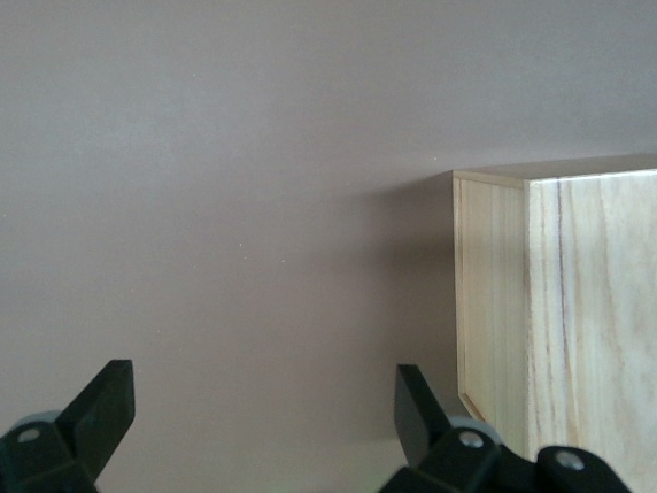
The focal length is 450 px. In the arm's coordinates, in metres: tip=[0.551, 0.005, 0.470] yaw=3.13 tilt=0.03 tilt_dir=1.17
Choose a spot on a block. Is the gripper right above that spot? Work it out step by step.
Block: at (556, 251)
Spot straight below the gripper: (290, 225)
Gap right in the image ≈ 0.263 m
Gap up in the image ≈ -0.003 m
Image right, in the arm's axes = (cos(yaw), sin(yaw)) = (cos(3.13), sin(3.13)) = (-1.000, 0.012)
Image up, in the arm's axes = (-sin(yaw), cos(yaw)) = (-0.012, -1.000)
Move = gap right · image right + gap up · image up = 0.263 · (-1.000, 0.012) + (-0.003) · (-0.012, -1.000) = (-0.263, 0.006) m
Target = tip + move = (0.551, 0.005) + (-0.263, 0.006) = (0.288, 0.011) m
Distance to move = √((-0.263)² + 0.006²) = 0.263 m
Lined up (within 0.02 m)? 0.263 ≥ 0.02, so no
